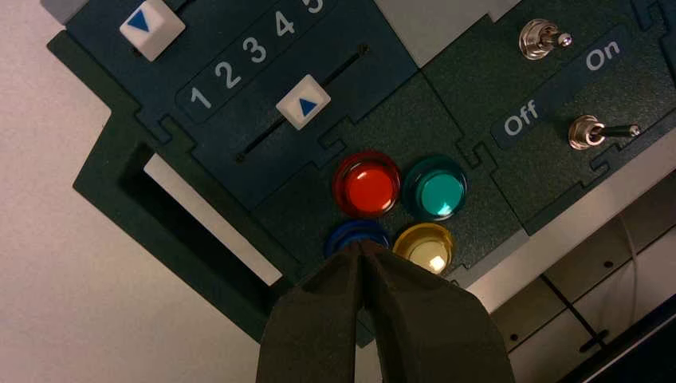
Prompt: how far away is pixel (564, 79) from the camera in this shot
Tell me briefly.
Response: Relative to the camera, pixel (564, 79) sits at a depth of 15.9 cm.

Prompt: What's the depth of the blue button near (344, 233) in this frame? Tell me briefly.
Response: The blue button near (344, 233) is at a depth of 16.3 cm.

Prompt: Tell me if pixel (406, 69) is nearer to the camera than 36 cm.
Response: Yep

